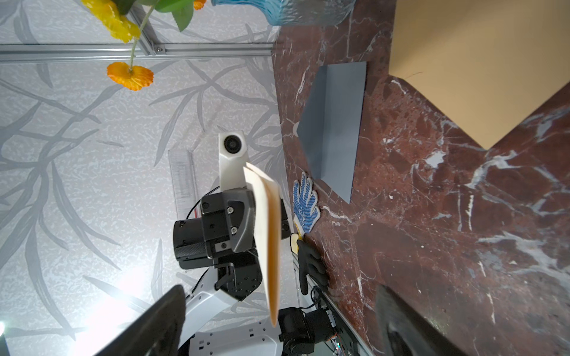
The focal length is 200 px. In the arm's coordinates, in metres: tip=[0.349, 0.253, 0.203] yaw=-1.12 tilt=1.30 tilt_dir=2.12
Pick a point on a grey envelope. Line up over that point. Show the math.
Grey envelope: pixel (329, 124)
Where the gripper would land: (551, 215)
Offset right in the image ≈ -0.297 m
Offset up in the image ≈ -0.030 m (measured in the arm's xy plane; from this camera angle, the point appears above the landing spot)
Image right, in the arm's axes = (cos(yaw), sin(yaw)) = (cos(-1.12), sin(-1.12)) = (0.436, -0.900)
Image up, in the arm's axes = (-sin(yaw), cos(yaw)) = (0.900, 0.436)
Move = offset right * image right + offset up * image up = -0.297 * (0.436, -0.900) + (-0.030) * (0.900, 0.436) = (-0.156, 0.254) m
Target = tip + move = (0.349, 0.253) + (-0.156, 0.254) = (0.193, 0.507) m
Distance to move = sqrt((-0.156)^2 + 0.254^2) = 0.298 m
Lined up to begin with (within 0.02 m)? 0.298 >= 0.02, so no
